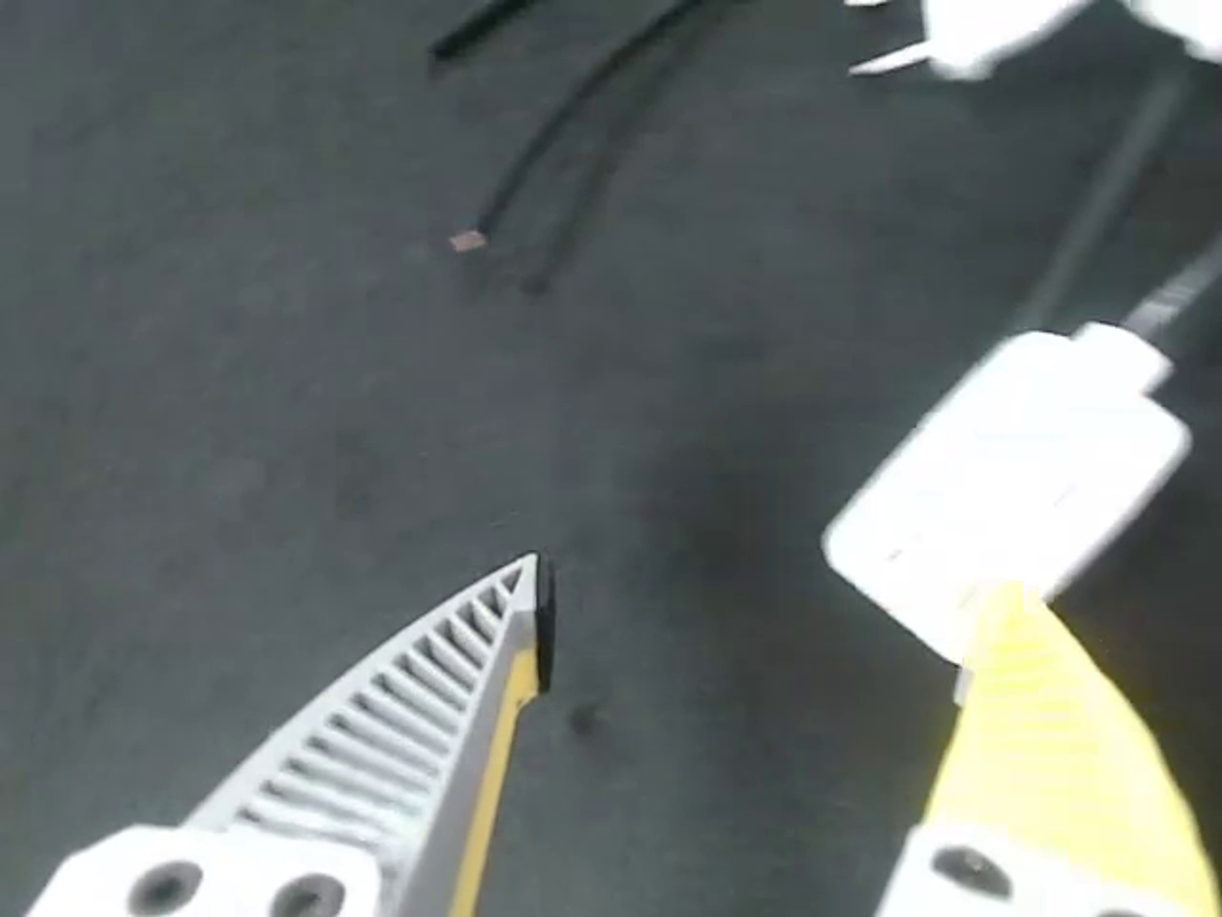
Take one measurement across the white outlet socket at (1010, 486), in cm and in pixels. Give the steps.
True span ≈ 5.7 cm
Endpoints: (892, 616), (1142, 343)
Span in the image = √((1142 - 892)² + (616 - 343)²) = 370 px
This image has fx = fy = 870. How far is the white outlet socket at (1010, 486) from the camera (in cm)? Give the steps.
Depth = focal length · true span / span in the image = 870 · 5.7 / 370 = 13.4 cm
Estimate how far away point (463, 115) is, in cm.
17.8
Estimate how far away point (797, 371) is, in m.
0.16
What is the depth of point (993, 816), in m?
0.08
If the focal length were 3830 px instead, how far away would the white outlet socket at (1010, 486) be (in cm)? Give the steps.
Depth = focal length · true span / span in the image = 3830 · 5.7 / 370 = 59.0 cm
